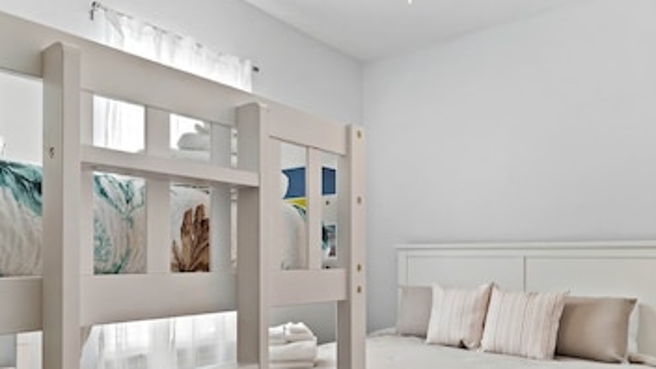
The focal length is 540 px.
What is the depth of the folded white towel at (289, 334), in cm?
279.5
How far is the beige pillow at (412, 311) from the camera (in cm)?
357.2
